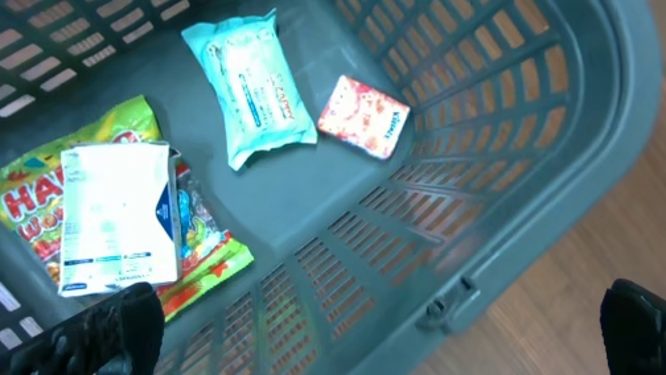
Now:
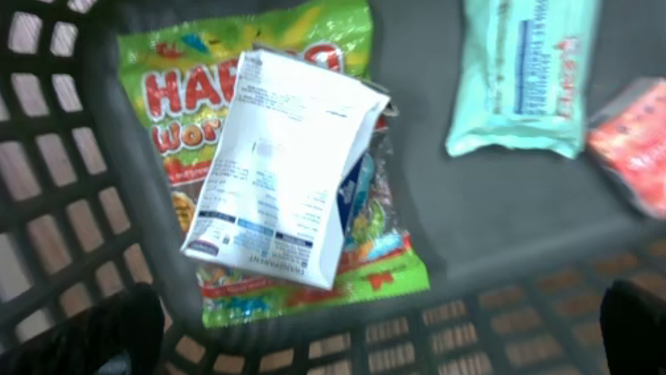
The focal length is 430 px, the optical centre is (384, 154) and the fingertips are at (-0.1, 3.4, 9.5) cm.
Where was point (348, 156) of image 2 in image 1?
[157, 190]
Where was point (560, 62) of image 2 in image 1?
[274, 88]
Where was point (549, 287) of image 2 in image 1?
[339, 231]
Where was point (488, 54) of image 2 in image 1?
[226, 99]
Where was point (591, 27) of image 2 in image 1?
[283, 63]
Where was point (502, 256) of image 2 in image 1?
[304, 222]
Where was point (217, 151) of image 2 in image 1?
[65, 219]
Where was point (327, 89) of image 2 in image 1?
[127, 154]
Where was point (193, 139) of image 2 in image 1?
[50, 222]
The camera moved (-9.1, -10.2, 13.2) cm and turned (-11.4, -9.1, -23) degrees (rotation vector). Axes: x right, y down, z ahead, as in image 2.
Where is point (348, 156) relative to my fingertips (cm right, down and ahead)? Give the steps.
Match in image 1: (157, 190)
Lens distortion: small
With the camera's turn undone = (157, 190) rotated by (11.4, 9.1, 23) degrees = (253, 32)
Shift in y = 32 - 156 = -124 px
Pixels from centre = 32 - 154 = -122 px
Depth = (focal length * move down - pixels from centre * move ahead) / shift = (430 * (-10.2) - (-122) * 13.2) / (-124) = (-4386 - (-1610.4)) / (-124) = -2775.6 / (-124) = 22.4 cm
Right of the camera = (x - centre x) * depth / focal length = (348 - 384) * 22.4 / 430 = -1.9 cm
Down from the camera = (y - centre y) * depth / focal length = (156 - 154) * 22.4 / 430 = 0.1 cm
From the fingertips = (right, down, depth) - fingertips = (-1.9, 0.1, 22.4) - (-0.1, 3.4, 9.5) = (-1.8, -3.3, 12.9) cm
Would closing now pinch that exact spot? no
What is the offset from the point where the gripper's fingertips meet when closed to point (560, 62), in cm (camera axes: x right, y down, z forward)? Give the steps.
Match in image 1: (274, 88)
Lens distortion: small
With the camera's turn undone = (274, 88) rotated by (11.4, 9.1, 23) degrees = (391, -25)
Shift in x = 391 - 560 = -169 px
Pixels from centre = 391 - 384 = 7 px
Depth = (focal length * move right - pixels from centre * move ahead) / shift = (430 * (-9.1) - 7 * 13.2) / (-169) = (-3913 - 92.4) / (-169) = -4005.4 / (-169) = 23.7 cm
Right of the camera = (x - centre x) * depth / focal length = (560 - 384) * 23.7 / 430 = 9.7 cm
Down from the camera = (y - centre y) * depth / focal length = (62 - 154) * 23.7 / 430 = -5.1 cm
From the fingertips = (right, down, depth) - fingertips = (9.7, -5.1, 23.7) - (-0.1, 3.4, 9.5) = (9.8, -8.5, 14.2) cm
Would closing now pinch that exact spot? no
